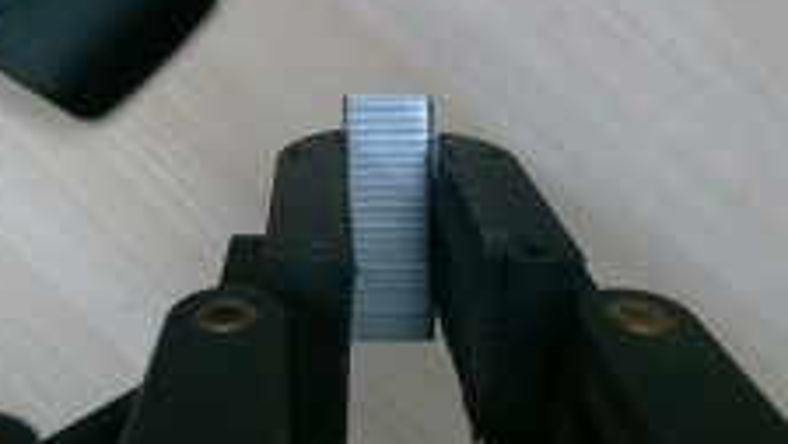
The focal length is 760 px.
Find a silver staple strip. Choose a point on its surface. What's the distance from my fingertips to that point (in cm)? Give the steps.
Where the fingertips would meet: at (384, 194), depth ≈ 11.2 cm
Silver staple strip: at (390, 120), depth ≈ 10.0 cm
Ahead = object depth − fingertip depth = 10.0 − 11.2 = -1.2 cm
Right of the fingertips ≈ 0.0 cm
Down from the fingertips ≈ -1.0 cm
Total distance = √(ahead² + right² + down²) = √((-1.2)² + 0.0² + (-1.0)²) = 1.6 cm
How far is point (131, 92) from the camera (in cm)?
15.3
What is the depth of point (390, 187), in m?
0.098
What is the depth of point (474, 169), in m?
0.090
